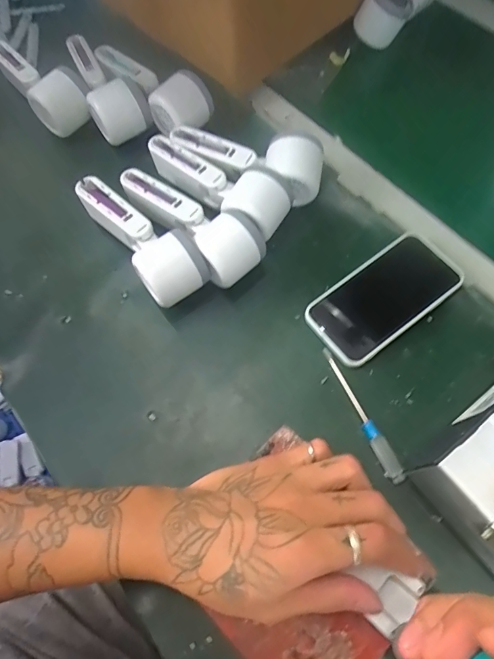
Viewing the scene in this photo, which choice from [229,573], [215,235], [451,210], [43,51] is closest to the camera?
[229,573]

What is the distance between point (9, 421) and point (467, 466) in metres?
1.108

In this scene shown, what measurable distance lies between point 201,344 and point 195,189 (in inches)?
6.40

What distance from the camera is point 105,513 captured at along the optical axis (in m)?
0.270

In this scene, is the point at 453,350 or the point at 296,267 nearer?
the point at 453,350

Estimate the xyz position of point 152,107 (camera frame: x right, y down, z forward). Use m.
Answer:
(-0.103, -0.241, 0.462)

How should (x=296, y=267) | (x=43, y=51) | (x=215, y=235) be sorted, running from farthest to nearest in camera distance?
(x=43, y=51) > (x=296, y=267) > (x=215, y=235)

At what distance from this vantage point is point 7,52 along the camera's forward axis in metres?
0.533

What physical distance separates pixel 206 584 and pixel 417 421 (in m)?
0.221

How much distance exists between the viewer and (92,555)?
260 mm

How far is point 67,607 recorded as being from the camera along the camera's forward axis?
1.497 ft

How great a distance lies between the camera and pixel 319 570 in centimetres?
23.9

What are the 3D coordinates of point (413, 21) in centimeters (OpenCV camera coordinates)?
(23.8, -44.0, 60.8)

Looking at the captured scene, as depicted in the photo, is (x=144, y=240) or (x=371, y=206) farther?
(x=371, y=206)

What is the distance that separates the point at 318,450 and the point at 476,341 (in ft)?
0.663

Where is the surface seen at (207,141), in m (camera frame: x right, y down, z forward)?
(-0.042, -0.200, 0.450)

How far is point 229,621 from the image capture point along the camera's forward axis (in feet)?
0.925

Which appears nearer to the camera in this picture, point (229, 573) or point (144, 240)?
point (229, 573)

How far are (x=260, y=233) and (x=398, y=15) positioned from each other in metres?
0.383

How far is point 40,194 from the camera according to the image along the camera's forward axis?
696 millimetres

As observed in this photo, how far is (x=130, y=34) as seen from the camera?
0.573 m

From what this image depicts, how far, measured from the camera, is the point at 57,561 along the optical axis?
26.0 centimetres

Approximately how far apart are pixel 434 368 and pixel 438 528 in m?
0.133
